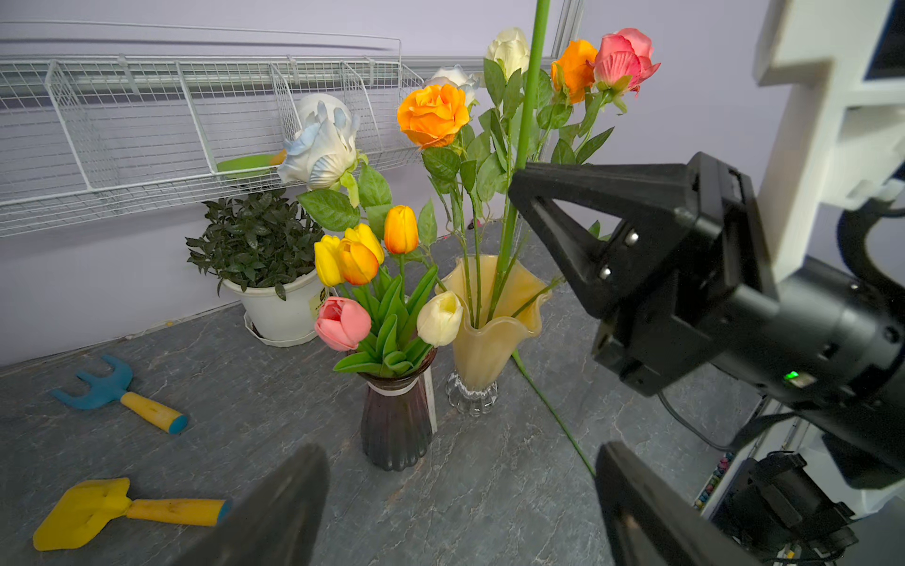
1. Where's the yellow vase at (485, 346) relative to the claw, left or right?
The yellow vase at (485, 346)? right.
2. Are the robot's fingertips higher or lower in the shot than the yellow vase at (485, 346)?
In the shot, the robot's fingertips appear lower than the yellow vase at (485, 346).
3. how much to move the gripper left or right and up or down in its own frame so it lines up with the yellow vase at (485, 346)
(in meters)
It's 0.037m right and 0.162m down.
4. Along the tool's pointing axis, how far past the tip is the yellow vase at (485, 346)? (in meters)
Around 0.256m forward.
